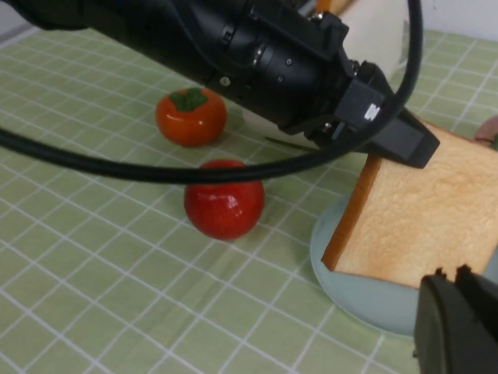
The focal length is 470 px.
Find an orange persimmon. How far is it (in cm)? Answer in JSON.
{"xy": [190, 117], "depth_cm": 57.1}
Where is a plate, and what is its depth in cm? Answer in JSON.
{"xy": [380, 307], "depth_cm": 40.5}
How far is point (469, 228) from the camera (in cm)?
33.1
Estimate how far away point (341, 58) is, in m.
0.268
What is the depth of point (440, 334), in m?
0.087
